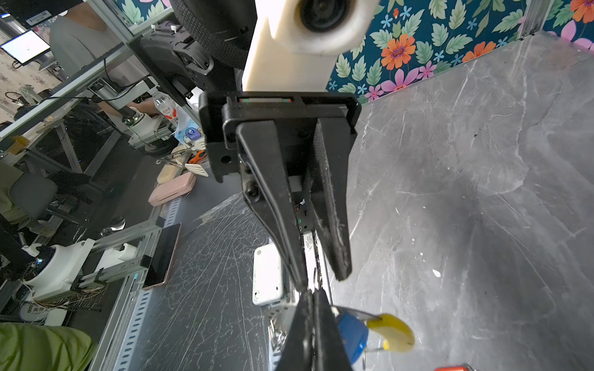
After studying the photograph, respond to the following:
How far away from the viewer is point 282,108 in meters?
0.121

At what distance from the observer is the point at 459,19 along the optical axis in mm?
563

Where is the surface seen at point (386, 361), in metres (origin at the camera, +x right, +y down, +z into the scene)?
(0.137, 0.251, 0.324)

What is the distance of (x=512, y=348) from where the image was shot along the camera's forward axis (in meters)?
0.274

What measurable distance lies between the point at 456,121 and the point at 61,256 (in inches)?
46.15

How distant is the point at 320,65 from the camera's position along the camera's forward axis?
0.113 meters

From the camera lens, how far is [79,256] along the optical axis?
734mm

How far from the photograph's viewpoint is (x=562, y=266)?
0.290 meters

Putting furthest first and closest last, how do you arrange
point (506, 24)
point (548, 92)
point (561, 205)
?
1. point (506, 24)
2. point (548, 92)
3. point (561, 205)

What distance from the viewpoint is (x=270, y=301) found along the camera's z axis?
42.8cm

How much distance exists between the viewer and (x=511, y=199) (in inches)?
14.17

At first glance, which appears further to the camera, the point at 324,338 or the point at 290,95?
the point at 290,95

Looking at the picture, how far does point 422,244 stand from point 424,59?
568mm

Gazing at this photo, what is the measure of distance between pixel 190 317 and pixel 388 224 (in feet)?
1.550

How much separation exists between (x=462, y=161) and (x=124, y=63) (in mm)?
943

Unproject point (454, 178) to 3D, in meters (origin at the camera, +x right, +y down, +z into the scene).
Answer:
(0.327, -0.014, 0.423)

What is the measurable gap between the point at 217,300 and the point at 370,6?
556 mm

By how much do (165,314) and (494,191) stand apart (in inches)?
29.30

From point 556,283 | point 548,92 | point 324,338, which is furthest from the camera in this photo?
point 548,92

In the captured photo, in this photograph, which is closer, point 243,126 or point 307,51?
point 307,51

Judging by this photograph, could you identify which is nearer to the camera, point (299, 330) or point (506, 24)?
point (299, 330)

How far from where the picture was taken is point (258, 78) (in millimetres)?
117

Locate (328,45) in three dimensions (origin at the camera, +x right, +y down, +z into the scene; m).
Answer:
(0.013, -0.052, 0.083)
